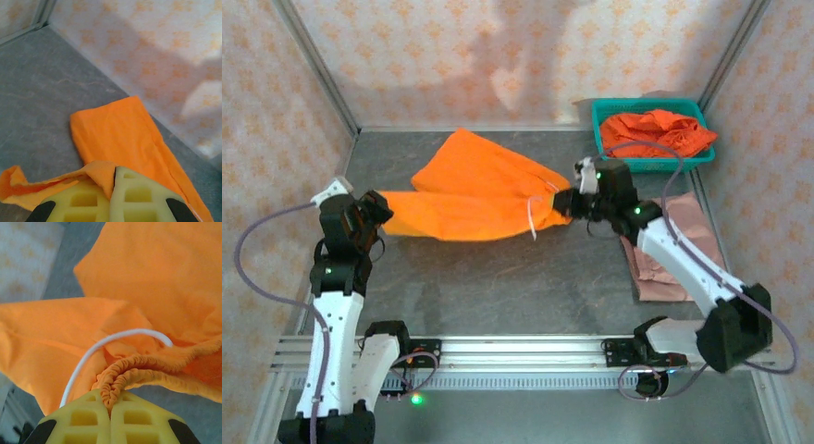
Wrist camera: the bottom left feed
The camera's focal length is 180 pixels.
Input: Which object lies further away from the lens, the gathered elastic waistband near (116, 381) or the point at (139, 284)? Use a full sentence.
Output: Looking at the gathered elastic waistband near (116, 381) and the point at (139, 284), the one further back is the point at (139, 284).
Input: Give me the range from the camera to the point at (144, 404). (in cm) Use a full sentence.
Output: In camera coordinates, the point at (144, 404) has a depth of 7.5 cm.
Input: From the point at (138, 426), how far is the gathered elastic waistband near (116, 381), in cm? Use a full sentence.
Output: The vector from the point at (138, 426) to the gathered elastic waistband near (116, 381) has a length of 3.0 cm.
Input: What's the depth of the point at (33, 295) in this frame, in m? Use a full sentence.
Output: The camera sees the point at (33, 295) at a depth of 0.720 m.
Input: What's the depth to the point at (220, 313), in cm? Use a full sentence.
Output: The camera sees the point at (220, 313) at a depth of 24.2 cm.
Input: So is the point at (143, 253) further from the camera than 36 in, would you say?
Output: Nope.
